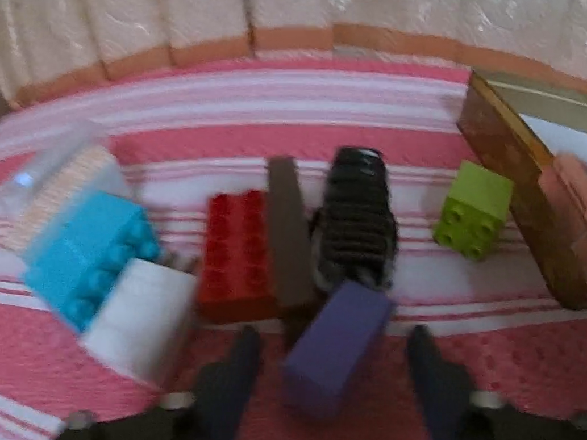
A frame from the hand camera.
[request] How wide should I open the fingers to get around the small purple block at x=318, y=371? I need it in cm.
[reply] 1.8 cm
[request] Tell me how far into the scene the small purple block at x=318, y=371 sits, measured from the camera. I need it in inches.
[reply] 3.7 in
